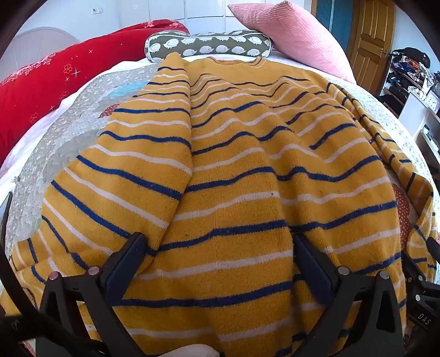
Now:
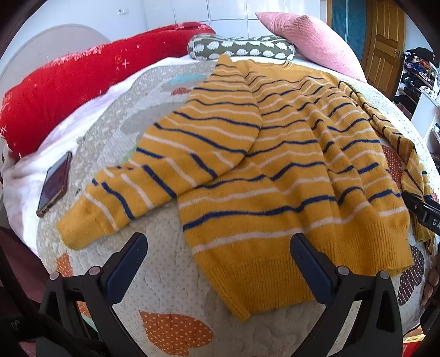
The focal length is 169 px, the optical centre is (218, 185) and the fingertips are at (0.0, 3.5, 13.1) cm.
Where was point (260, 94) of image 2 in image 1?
[204, 111]
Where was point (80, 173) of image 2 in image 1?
[10, 232]
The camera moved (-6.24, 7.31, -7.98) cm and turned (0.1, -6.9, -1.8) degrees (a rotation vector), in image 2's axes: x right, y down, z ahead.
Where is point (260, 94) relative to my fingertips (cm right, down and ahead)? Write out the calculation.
In image 1: (204, 111)
Lens distortion: too large to triangulate
Depth by eye ~ 25.2 cm
Right of the camera ~ 7.0 cm
Down from the camera ~ -15.4 cm
Offset = (right, down, depth) - fingertips = (7.0, -15.4, 25.2) - (0.0, 3.5, 13.1) = (7.0, -18.9, 12.1) cm
Between the fingers? no
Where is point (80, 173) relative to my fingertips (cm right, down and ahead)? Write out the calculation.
In image 1: (10, 232)
Lens distortion: too large to triangulate
Depth by eye ~ 19.2 cm
Right of the camera ~ -20.9 cm
Down from the camera ~ -1.8 cm
Offset = (right, down, depth) - fingertips = (-20.9, -1.8, 19.2) - (0.0, 3.5, 13.1) = (-20.9, -5.3, 6.1) cm
Between the fingers? no
